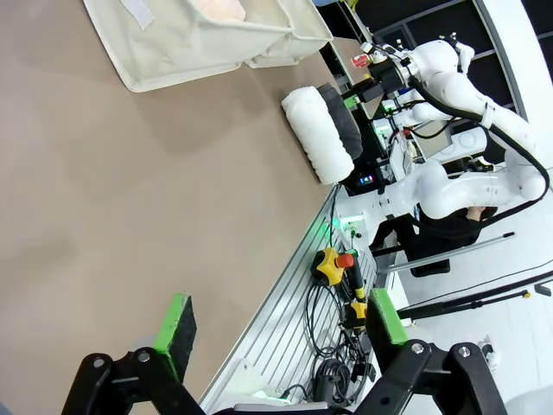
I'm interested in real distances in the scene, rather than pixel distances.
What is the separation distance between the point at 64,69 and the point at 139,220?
191mm

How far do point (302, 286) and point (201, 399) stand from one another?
508 millimetres

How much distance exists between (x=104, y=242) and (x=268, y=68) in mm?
536

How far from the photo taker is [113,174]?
0.954 ft

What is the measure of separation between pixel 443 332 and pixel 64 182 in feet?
9.026

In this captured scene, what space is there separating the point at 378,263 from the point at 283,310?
94.14 inches

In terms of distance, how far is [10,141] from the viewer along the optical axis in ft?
0.661

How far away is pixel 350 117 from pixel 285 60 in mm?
226

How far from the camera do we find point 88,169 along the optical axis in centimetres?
26.7

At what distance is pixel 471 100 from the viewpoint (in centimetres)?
61.4

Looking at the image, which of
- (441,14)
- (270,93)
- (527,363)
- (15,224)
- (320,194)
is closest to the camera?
(15,224)

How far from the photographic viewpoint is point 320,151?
2.097ft

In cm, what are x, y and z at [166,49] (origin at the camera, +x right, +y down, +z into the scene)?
(-12.1, -17.9, 29.8)

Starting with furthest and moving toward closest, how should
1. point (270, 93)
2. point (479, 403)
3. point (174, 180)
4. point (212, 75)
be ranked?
point (270, 93)
point (212, 75)
point (174, 180)
point (479, 403)

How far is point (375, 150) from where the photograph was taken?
1.909 metres

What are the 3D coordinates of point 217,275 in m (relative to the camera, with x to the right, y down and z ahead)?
(-0.072, 0.076, 0.370)

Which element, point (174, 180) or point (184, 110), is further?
point (184, 110)

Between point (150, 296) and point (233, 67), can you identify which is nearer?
point (150, 296)

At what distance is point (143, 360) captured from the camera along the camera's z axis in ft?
0.298

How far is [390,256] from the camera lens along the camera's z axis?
287.0cm

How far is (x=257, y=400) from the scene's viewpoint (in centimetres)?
49.4

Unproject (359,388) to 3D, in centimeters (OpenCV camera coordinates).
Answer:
(25.1, 52.9, 81.8)

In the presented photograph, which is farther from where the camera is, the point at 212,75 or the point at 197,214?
the point at 212,75
